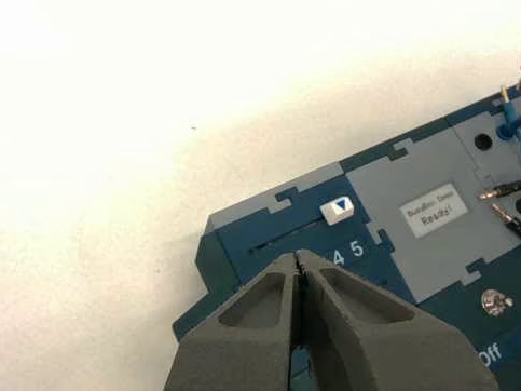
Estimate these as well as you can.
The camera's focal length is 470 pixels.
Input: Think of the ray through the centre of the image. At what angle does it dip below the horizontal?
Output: 69 deg
